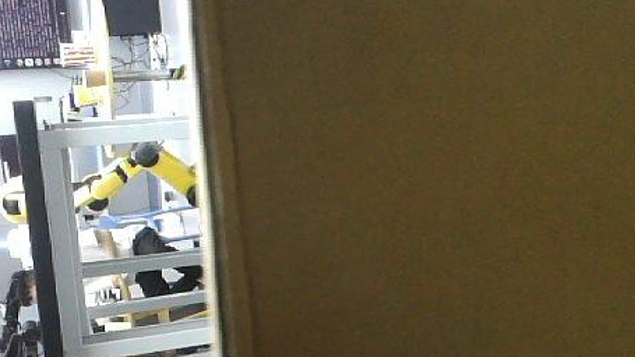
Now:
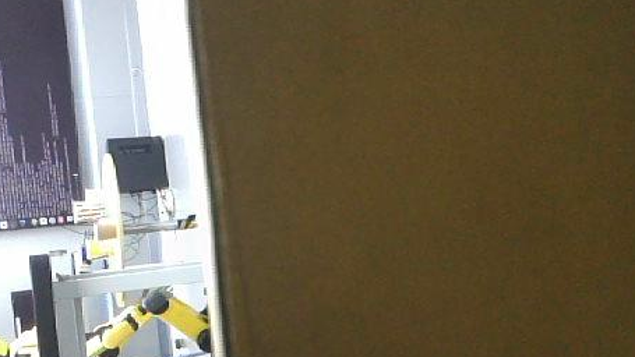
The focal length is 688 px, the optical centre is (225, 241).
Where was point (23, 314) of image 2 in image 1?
[10, 159]
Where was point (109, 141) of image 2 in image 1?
out of view
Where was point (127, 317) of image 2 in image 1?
[116, 168]
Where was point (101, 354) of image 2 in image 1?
[89, 204]
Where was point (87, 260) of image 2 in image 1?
[75, 107]
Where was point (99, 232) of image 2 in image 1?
[88, 78]
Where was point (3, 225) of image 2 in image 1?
out of view
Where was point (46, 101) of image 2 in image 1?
out of view
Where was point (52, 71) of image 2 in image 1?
out of view
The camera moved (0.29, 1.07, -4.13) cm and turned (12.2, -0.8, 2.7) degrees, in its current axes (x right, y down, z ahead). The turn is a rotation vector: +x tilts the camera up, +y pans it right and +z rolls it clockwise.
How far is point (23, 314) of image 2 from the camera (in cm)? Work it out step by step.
Match in image 1: (10, 159)
Lens distortion: small
Corrected for the turn = (10, 159) rotated by (-12.2, 0.8, -2.7) degrees = (21, 316)
Disparity in x = 21 - 23 = -2 px, too small to triangulate
Estimated depth: about 540.6 cm
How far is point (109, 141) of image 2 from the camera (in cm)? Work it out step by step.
Match in image 1: out of view, so can't triangulate
Estimated depth: about 565.7 cm
